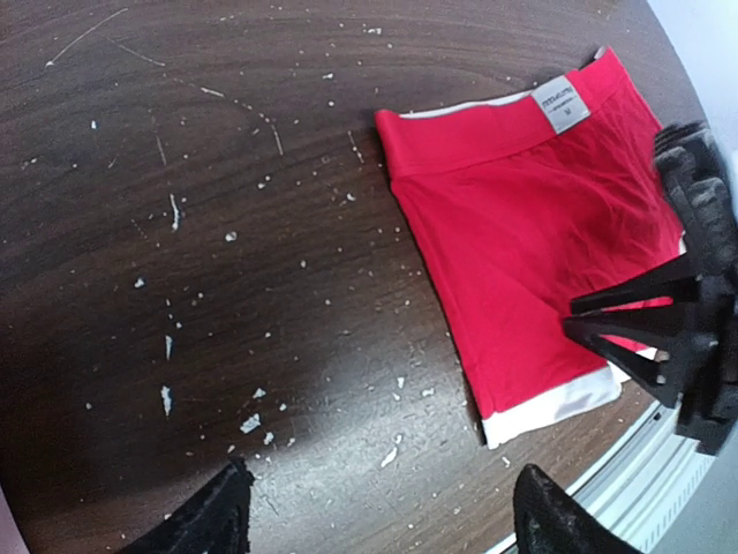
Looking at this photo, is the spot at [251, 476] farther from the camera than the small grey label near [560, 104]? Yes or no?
No

